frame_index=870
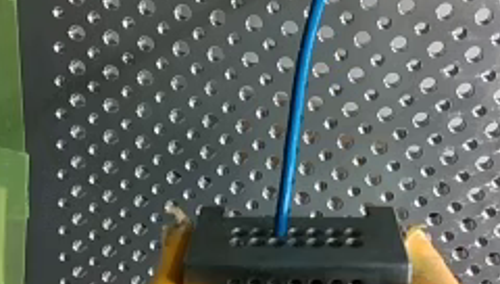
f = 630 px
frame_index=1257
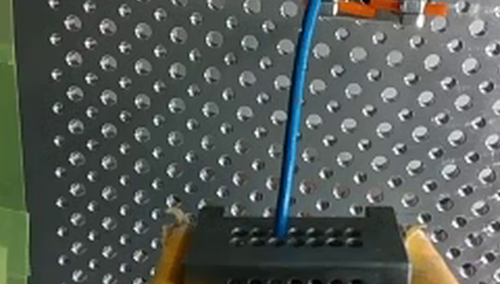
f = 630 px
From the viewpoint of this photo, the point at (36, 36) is 366 millimetres away.
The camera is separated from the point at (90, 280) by 409 millimetres.
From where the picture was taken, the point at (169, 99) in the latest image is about 364 millimetres away.
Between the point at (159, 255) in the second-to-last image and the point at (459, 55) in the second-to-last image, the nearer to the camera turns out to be the point at (459, 55) in the second-to-last image.
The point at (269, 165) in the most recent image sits 367 millimetres from the camera.
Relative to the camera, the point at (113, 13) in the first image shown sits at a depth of 358 millimetres.
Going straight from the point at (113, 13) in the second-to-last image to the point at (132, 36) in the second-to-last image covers 16 millimetres.
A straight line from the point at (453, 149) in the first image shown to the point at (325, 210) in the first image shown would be 84 millimetres long.
